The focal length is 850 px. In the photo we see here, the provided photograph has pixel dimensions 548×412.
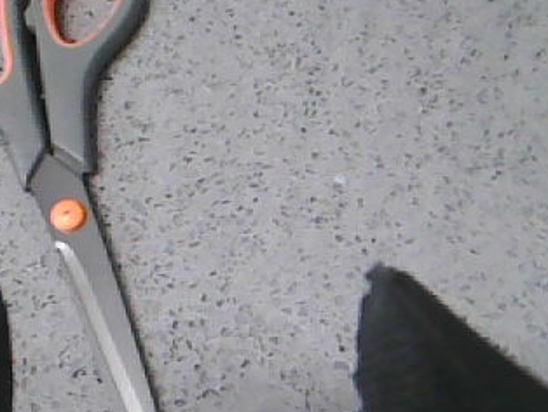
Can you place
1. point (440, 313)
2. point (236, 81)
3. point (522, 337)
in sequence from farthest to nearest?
point (236, 81), point (522, 337), point (440, 313)

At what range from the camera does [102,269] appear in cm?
25.0

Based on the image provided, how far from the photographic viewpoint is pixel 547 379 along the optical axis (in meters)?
0.23

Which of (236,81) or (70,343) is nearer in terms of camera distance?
(70,343)

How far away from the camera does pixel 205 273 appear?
25.4cm

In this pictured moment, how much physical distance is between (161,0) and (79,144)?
0.07m

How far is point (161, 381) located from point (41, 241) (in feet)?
0.19

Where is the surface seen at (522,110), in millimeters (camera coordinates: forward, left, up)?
(273, -77, 30)

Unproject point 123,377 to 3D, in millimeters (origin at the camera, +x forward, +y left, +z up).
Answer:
(237, 41, -47)

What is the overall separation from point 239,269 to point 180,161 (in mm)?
42

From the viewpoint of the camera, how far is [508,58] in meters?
0.28

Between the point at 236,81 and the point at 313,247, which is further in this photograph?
the point at 236,81

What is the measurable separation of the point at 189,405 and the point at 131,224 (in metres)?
0.06

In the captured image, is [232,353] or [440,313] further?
[232,353]

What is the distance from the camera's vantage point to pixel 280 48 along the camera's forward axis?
0.29m

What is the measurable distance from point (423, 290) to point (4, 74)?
0.21 m

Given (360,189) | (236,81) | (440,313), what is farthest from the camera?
(236,81)

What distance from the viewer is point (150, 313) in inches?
9.80

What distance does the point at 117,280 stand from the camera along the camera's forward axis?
0.826 ft

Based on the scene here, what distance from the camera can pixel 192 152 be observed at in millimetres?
273

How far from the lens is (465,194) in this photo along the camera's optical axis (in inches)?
10.26

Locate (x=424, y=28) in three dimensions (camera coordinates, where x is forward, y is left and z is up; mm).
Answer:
(290, -51, 60)

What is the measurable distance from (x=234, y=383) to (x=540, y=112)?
0.12 metres
